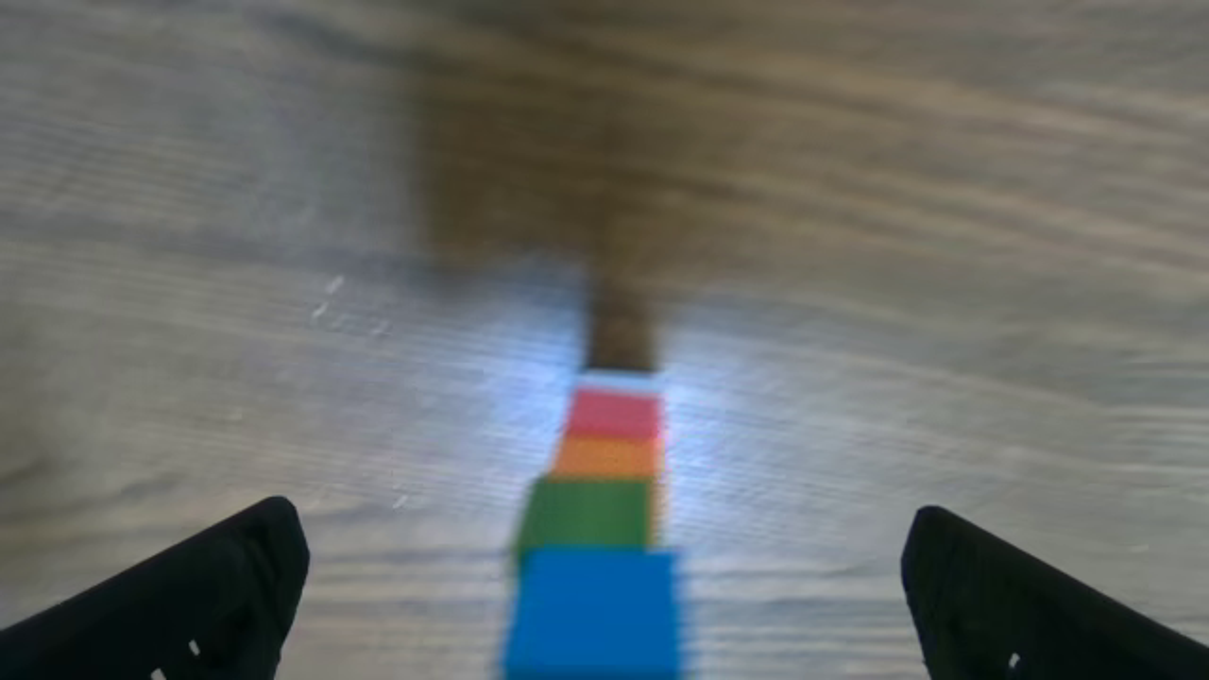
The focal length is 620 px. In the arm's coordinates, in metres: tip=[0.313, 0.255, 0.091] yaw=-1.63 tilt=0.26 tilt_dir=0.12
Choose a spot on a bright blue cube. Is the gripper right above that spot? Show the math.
Bright blue cube: pixel (597, 612)
Spot straight below the gripper: (619, 390)
Error right in the picture ≈ 0.000 m
Error up in the picture ≈ -0.011 m
Picture right, in the arm's axes = (cos(yaw), sin(yaw)) = (cos(-1.63), sin(-1.63)) = (-0.059, -0.998)
Picture up, in the arm's axes = (-sin(yaw), cos(yaw)) = (0.998, -0.059)
Move = error right × picture right + error up × picture up = 0.000 × (-0.059, -0.998) + (-0.011) × (0.998, -0.059) = (-0.011, 0.001) m
Goal = tip + move = (0.313, 0.255) + (-0.011, 0.001) = (0.302, 0.256) m
Distance to move = √((-0.011)² + 0.001²) = 0.011 m
Lined up (within 0.02 m)? 0.011 < 0.02, so yes
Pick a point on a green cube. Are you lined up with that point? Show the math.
Green cube: pixel (586, 512)
Spot straight below the gripper: (619, 390)
Error right in the picture ≈ -0.005 m
Error up in the picture ≈ -0.008 m
Picture right, in the arm's axes = (cos(yaw), sin(yaw)) = (cos(-1.63), sin(-1.63)) = (-0.059, -0.998)
Picture up, in the arm's axes = (-sin(yaw), cos(yaw)) = (0.998, -0.059)
Move = error right × picture right + error up × picture up = -0.005 × (-0.059, -0.998) + (-0.008) × (0.998, -0.059) = (-0.008, 0.005) m
Goal = tip + move = (0.313, 0.255) + (-0.008, 0.005) = (0.305, 0.260) m
Distance to move = √((-0.008)² + 0.005²) = 0.009 m
Lined up (within 0.02 m)? 0.009 < 0.02, so yes
